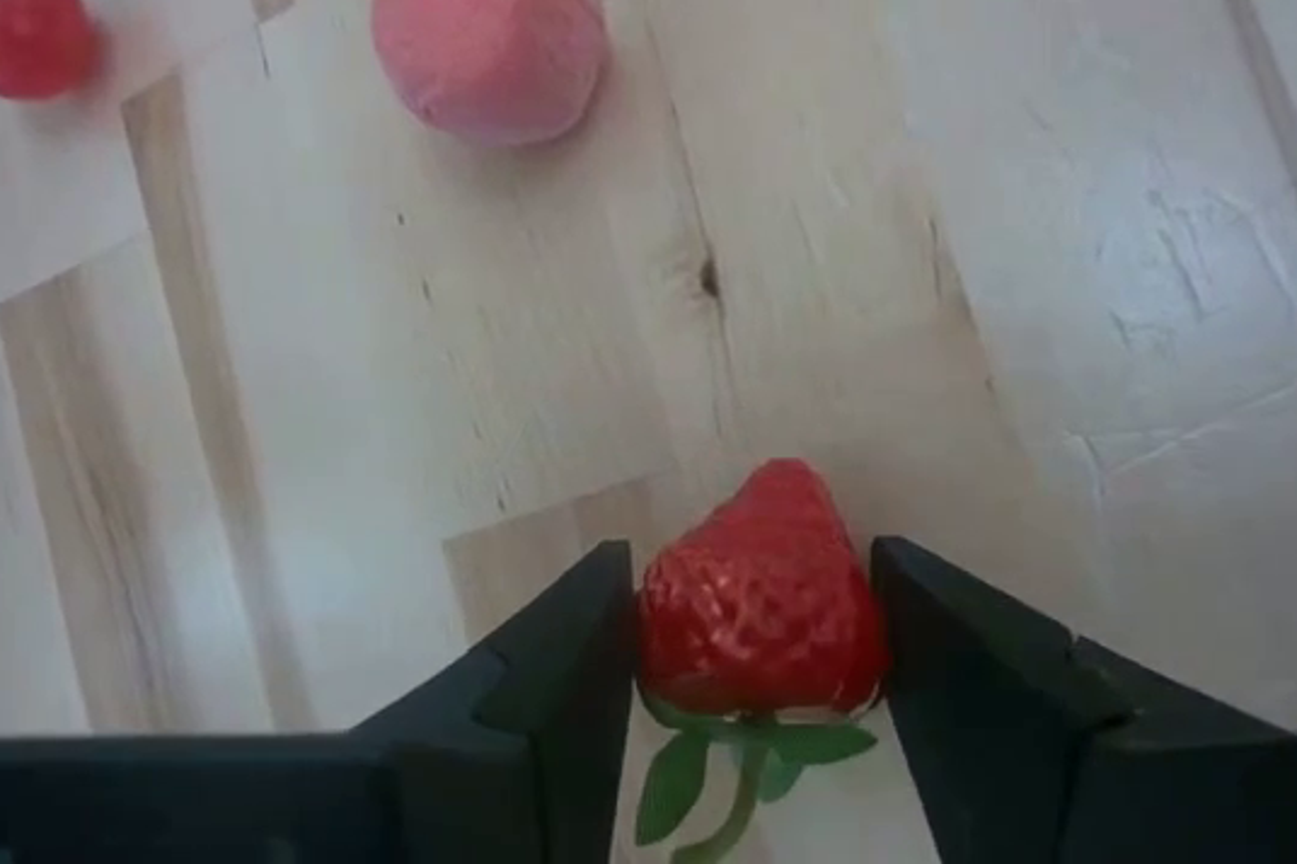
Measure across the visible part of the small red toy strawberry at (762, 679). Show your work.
True size ≈ 4.3 cm
Edge pixels: (761, 800), (765, 466)
Size in pixels = √((765 - 761)² + (800 - 466)²) = 334 px
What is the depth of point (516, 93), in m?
0.106
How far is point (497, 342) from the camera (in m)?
0.129
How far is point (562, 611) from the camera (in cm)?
8.1
